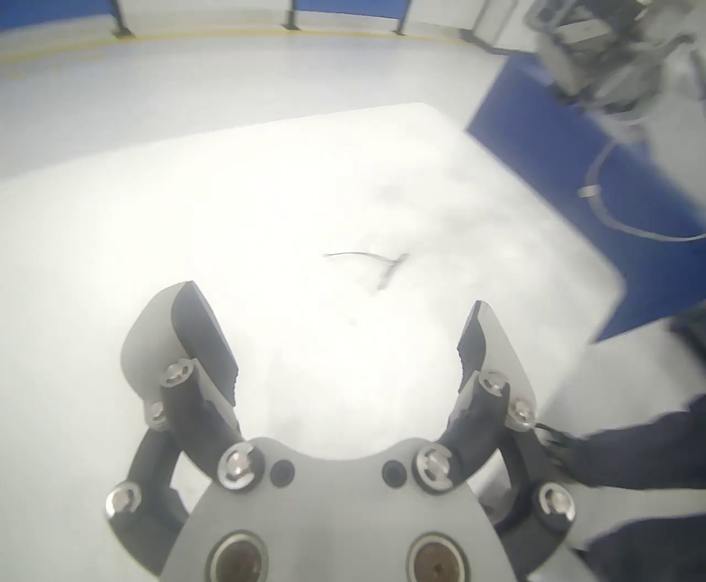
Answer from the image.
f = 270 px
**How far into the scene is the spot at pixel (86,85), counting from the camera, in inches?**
58.7

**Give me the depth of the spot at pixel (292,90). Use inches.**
73.3

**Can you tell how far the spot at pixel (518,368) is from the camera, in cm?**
9.1

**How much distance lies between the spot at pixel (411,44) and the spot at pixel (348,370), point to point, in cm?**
392.1

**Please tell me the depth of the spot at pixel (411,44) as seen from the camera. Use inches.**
111.5

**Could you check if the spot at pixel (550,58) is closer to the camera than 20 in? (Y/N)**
Y

